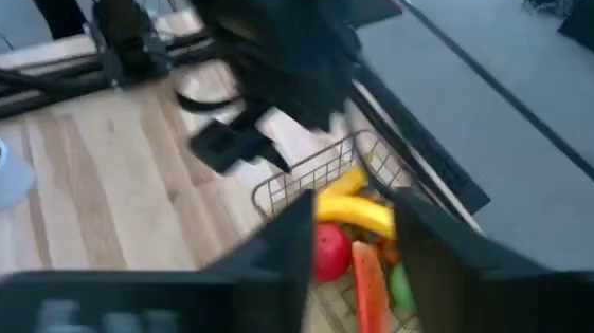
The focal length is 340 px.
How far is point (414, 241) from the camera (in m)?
0.085
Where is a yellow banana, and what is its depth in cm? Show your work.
Location: (354, 210)
Edge pixels: (353, 225), (360, 198)
Apparent size = sqrt((360 - 353)^2 + (225 - 198)^2) = 28 px
Physical size ≈ 4.2 cm
Depth = focal length * physical size / apparent size = 340 * 4.2 / 28 = 51.0 cm
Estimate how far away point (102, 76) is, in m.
0.687
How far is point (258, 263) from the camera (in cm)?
6.1
